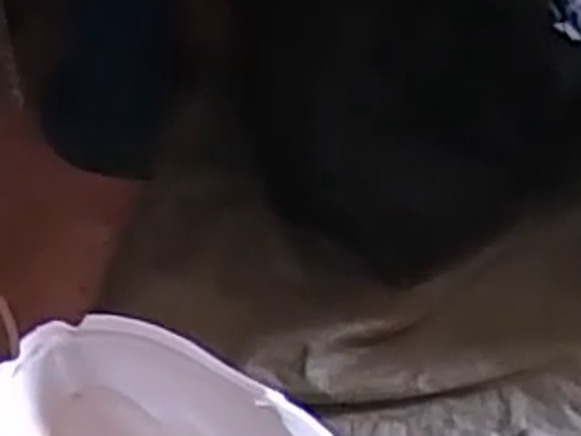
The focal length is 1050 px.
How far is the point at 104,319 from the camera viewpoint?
20.45 inches

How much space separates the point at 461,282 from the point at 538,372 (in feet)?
0.382

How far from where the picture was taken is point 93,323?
20.50 inches

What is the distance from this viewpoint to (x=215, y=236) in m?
1.057

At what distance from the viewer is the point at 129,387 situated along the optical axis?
1.740ft

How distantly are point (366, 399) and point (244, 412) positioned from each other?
17.46 inches

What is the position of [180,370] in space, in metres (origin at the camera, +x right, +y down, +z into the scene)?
(-0.055, 0.076, 0.520)

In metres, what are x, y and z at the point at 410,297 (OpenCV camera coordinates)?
(0.116, 0.077, 1.024)

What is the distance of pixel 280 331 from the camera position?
100.1 centimetres

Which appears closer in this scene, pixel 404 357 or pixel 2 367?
pixel 2 367

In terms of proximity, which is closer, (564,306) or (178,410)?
(178,410)

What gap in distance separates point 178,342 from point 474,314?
1.770ft

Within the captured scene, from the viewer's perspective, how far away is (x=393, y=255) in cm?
107.3

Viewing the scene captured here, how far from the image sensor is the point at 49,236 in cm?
111.5

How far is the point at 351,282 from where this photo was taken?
3.393ft

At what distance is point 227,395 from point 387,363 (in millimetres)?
465

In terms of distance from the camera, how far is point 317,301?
101.6 cm

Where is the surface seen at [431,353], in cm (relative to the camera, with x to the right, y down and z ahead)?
(13.0, 12.6, 97.9)

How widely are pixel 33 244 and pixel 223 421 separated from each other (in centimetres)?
64.7

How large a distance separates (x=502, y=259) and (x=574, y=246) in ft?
0.242
